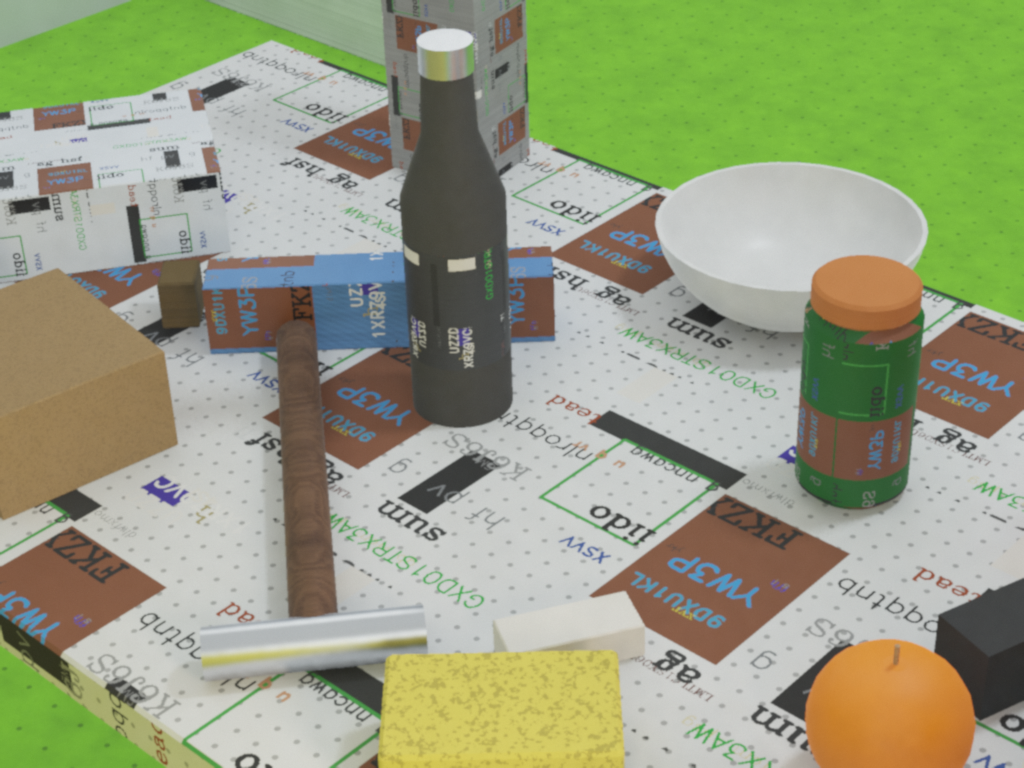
When you look at this picture and think about how far things are from the camera, which would you say is nearer, the spot at <313, 36> or the block near <181, 294>? The block near <181, 294>
Tell me the distance between the camera and the box near <349, 299>. About 1192 mm
Would you say the hammer near <307, 555> lies more than 500 mm from where the camera is? Yes
Is the jar near <859, 381> nearer than 700 mm to the camera or not? No
Report the depth value at the spot at <215, 253>. About 1319 mm
